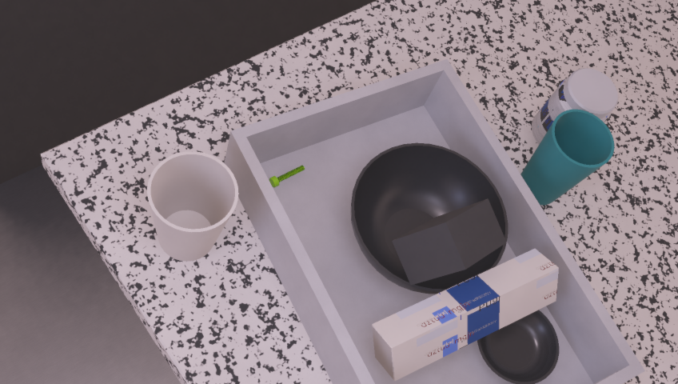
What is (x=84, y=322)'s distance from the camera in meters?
1.50

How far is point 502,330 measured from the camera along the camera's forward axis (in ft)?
2.85

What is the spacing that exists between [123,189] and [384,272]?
10.93 inches

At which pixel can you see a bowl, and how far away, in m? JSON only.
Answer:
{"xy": [522, 350], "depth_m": 0.865}

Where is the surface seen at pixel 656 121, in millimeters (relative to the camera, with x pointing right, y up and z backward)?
(394, 88, -1051)

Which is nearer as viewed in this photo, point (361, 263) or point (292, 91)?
point (361, 263)

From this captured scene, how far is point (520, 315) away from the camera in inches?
32.41

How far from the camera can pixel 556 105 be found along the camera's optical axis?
939mm

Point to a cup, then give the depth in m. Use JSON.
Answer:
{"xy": [191, 202], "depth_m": 0.846}

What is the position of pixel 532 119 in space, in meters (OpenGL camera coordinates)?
(0.231, 0.086, -1.010)

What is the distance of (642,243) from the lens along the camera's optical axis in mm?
965

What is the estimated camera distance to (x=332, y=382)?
2.664 ft

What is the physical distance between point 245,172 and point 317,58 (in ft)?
0.71

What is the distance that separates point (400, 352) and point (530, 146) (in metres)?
0.35

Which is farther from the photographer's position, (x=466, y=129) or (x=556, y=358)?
(x=466, y=129)

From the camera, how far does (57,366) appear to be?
1456 mm

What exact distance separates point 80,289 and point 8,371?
184 millimetres

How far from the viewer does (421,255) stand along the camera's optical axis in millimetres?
790

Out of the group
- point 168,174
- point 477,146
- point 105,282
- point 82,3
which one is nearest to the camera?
point 168,174
